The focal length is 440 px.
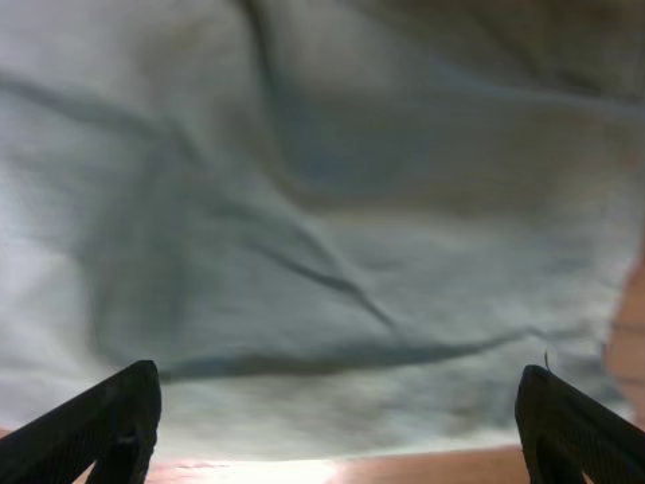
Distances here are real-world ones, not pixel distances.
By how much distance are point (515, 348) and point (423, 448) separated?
0.167 feet

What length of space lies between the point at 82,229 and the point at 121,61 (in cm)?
5.3

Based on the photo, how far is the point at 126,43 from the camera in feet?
0.427

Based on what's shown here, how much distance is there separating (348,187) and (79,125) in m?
0.085

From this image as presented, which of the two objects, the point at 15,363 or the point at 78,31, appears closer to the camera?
the point at 78,31

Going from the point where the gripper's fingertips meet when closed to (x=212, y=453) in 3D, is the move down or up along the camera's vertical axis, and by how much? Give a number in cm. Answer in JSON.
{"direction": "down", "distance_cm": 4.3}

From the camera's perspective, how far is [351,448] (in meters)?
0.162

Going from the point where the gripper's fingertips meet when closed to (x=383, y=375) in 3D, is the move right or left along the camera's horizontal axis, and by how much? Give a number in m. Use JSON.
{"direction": "right", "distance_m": 0.019}

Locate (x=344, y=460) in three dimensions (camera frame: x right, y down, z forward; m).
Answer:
(0.008, 0.082, 0.163)

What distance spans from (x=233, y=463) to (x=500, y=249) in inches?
4.85

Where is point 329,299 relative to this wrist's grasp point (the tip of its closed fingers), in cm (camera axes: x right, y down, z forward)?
(-0.1, -1.5, 5.4)

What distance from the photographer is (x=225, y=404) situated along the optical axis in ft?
0.511

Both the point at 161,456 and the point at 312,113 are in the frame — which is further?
the point at 161,456

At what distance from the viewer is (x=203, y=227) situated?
14.2 centimetres

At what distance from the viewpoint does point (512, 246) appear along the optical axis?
147 mm

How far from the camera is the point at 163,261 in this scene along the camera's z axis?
0.144m

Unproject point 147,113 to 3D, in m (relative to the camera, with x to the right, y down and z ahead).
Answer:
(-0.053, -0.039, 0.134)

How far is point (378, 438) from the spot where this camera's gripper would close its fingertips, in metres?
0.079

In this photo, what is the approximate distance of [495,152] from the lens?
0.141 m

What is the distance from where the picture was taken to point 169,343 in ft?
0.493

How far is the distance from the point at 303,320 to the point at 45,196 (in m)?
0.091

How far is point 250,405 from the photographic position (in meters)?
0.156

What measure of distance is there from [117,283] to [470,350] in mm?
124

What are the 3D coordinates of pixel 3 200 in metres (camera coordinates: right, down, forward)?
(-0.099, -0.013, 0.138)
